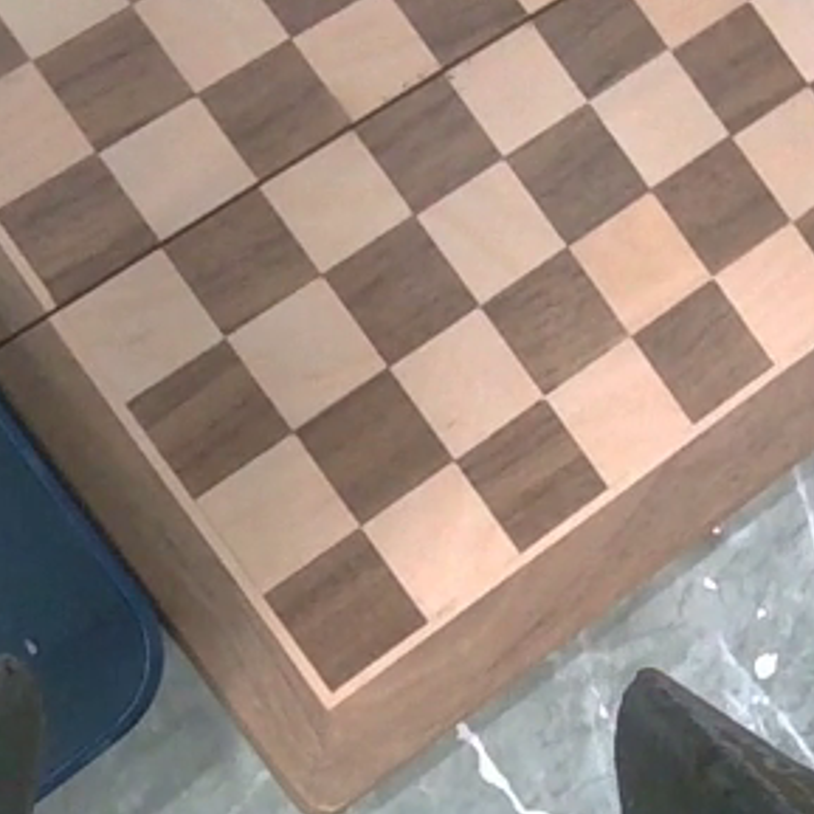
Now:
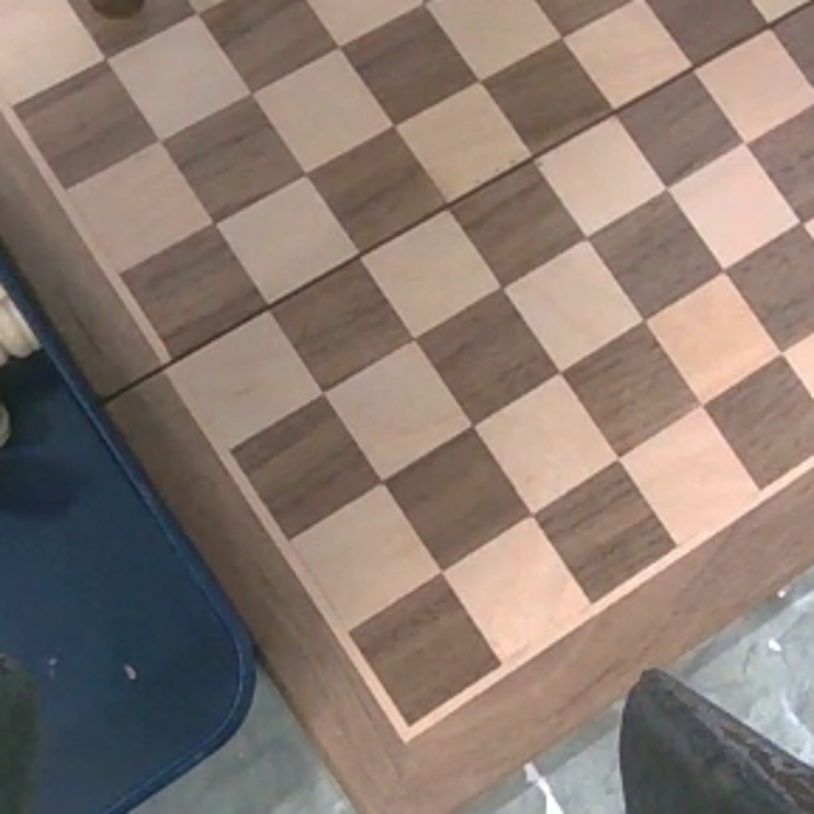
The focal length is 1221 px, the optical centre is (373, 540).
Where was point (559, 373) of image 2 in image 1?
[478, 306]
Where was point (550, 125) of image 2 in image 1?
[461, 33]
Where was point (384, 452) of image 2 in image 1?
[293, 399]
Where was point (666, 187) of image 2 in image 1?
[587, 100]
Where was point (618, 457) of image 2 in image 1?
[543, 395]
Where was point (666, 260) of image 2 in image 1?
[589, 180]
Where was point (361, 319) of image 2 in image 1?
[263, 254]
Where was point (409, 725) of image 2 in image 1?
[332, 691]
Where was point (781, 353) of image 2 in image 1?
[712, 277]
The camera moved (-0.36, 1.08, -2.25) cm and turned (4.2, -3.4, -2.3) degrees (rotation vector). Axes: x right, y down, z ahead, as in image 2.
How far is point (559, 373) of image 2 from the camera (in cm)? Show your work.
In image 1: (478, 306)
Lens distortion: small
Without the rotation = (478, 306) rotated by (-4.2, 3.4, 2.3) degrees = (557, 402)
Shift in y = 402 - 373 = 29 px
Pixels from centre = 402 - 540 = -138 px
Depth = (focal length * move down - pixels from centre * move ahead) / shift = (1221 * 1.08 - (-138) * (-2.25)) / 29 = (1318.68 - 310.5) / 29 = 1008.18 / 29 = 34.8 cm
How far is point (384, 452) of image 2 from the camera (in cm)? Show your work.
In image 1: (293, 399)
Lens distortion: small
Without the rotation = (293, 399) rotated by (-4.2, 3.4, 2.3) degrees = (370, 488)
Shift in y = 488 - 452 = 36 px
Pixels from centre = 488 - 540 = -52 px
Depth = (focal length * move down - pixels from centre * move ahead) / shift = (1221 * 1.08 - (-52) * (-2.25)) / 36 = (1318.68 - 117) / 36 = 1201.68 / 36 = 33.4 cm
